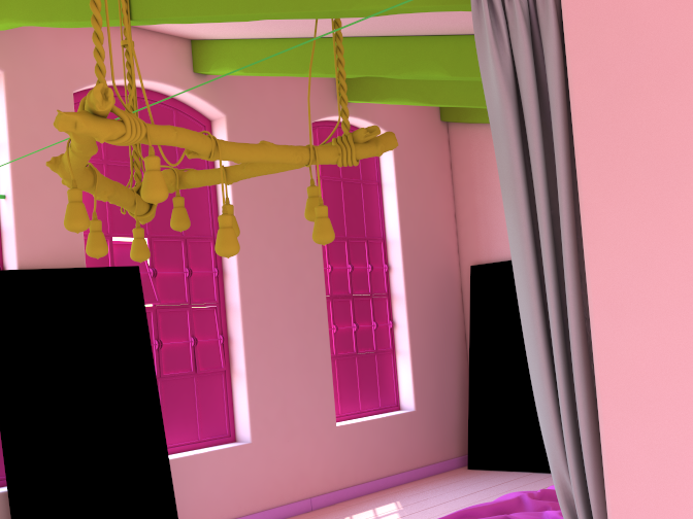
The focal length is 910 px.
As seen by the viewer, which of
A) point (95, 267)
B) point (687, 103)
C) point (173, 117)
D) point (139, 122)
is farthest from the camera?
point (173, 117)

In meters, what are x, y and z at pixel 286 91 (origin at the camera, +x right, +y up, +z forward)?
(-0.56, 1.55, 8.52)

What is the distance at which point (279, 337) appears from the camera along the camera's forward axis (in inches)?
319

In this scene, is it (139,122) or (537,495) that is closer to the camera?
(139,122)

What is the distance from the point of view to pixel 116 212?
284 inches

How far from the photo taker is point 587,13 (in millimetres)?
2847

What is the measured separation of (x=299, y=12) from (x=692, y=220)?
2.14m

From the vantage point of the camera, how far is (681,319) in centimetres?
265

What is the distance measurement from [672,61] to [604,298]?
2.33 ft

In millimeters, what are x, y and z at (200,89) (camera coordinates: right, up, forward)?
(-1229, 1432, 7730)

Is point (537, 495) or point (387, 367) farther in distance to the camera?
point (387, 367)

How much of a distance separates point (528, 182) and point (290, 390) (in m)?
5.23

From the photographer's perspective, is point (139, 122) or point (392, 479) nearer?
point (139, 122)

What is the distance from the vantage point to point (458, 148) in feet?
34.1

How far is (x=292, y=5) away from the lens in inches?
163

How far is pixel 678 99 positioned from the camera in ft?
8.73

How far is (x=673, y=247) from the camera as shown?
2.66 meters

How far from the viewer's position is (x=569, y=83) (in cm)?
289

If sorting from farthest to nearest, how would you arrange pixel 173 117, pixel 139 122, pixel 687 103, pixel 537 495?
pixel 173 117 → pixel 537 495 → pixel 139 122 → pixel 687 103

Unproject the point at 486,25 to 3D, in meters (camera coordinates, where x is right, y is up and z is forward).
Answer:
(0.47, 0.79, 3.15)

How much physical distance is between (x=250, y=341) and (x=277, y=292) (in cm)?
56

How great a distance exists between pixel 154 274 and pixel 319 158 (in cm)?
359

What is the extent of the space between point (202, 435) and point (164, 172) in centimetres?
353
